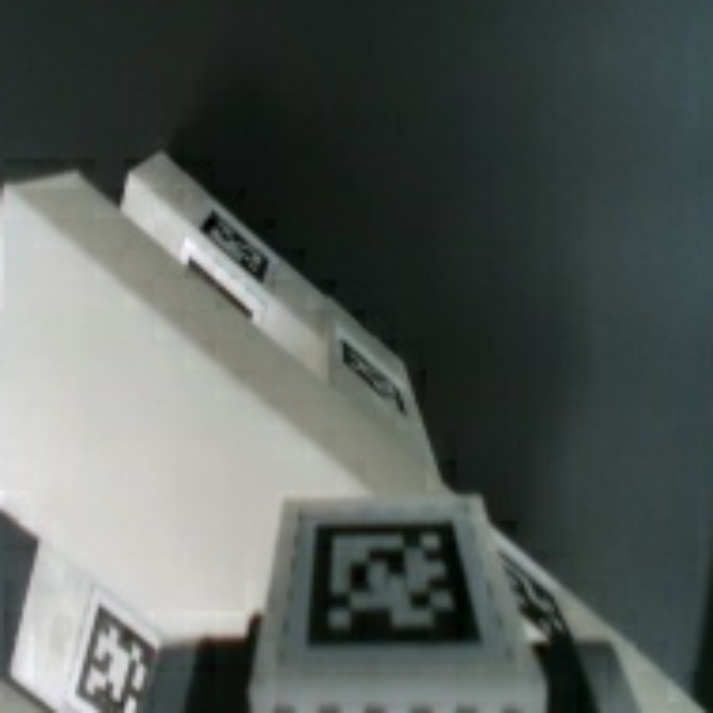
[request] Camera-wise, the surface at (28, 677) or the surface at (594, 107), which is closer?
[reply] The surface at (28, 677) is the nearer one.
[request] How much distance lies between the surface at (616, 216) and the surface at (224, 628), point to point?
[reply] My estimate is 16.2 cm.
[request] How far into the scene is the surface at (469, 243), counting from the camera?
[reply] The depth is 20.5 cm.
[request] Which has the larger depth value, the surface at (616, 216) or the surface at (224, 628)?
[reply] The surface at (616, 216), I'd say.
